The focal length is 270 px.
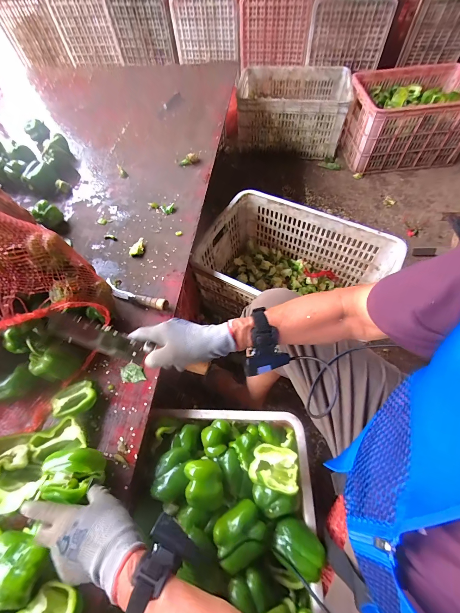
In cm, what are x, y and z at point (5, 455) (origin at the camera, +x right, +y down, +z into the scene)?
(-38.2, 25.4, 46.2)

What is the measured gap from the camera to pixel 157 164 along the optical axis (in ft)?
2.90

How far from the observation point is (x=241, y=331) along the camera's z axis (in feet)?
1.28

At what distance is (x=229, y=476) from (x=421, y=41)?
6.118 feet

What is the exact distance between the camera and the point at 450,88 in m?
1.21

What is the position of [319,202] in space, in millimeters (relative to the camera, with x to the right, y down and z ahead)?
(402, -468, 1220)

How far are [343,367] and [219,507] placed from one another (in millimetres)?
330

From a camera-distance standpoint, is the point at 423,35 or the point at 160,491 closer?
the point at 160,491

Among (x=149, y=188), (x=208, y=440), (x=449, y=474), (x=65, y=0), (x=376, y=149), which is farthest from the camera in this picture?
(x=65, y=0)

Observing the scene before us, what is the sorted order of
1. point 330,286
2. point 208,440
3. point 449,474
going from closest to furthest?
point 449,474 < point 208,440 < point 330,286

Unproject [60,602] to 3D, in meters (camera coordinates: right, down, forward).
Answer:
(-0.234, 0.408, 0.374)

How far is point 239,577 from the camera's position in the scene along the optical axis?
425mm

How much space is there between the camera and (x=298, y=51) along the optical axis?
1321 mm

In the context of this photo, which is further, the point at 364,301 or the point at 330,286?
the point at 330,286

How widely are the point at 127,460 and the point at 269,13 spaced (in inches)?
73.92

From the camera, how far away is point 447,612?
16.6 centimetres

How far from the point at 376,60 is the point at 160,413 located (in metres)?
1.67

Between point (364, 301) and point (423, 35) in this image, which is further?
point (423, 35)

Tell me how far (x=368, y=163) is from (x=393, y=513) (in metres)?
1.38

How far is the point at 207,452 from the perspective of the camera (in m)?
0.52

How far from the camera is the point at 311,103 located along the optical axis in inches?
44.70

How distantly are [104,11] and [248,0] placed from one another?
808mm

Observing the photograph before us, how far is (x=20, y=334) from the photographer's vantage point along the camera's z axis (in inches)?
18.55
